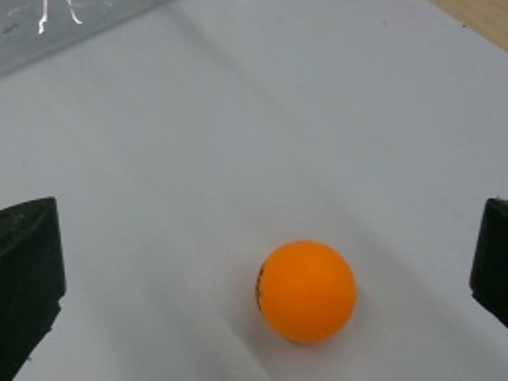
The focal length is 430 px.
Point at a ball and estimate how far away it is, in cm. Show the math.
Position in the image: (306, 291)
Endpoints: (305, 240), (305, 342)
Span in the image = 342 - 240 = 102 px
Actual span ≈ 3.8 cm
Distance from the camera = focal length * actual span / span in the image = 430 * 3.8 / 102 = 16.0 cm
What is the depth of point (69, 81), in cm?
24.8
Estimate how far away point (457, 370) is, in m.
0.18
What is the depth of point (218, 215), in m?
0.21
